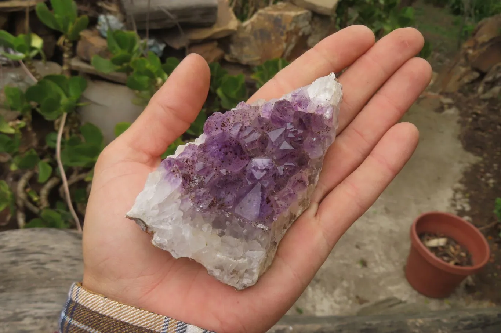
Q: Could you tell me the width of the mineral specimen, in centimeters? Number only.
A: 5.5
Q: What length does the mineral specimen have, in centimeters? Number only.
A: 10.3
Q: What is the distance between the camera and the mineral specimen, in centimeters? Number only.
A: 25.0
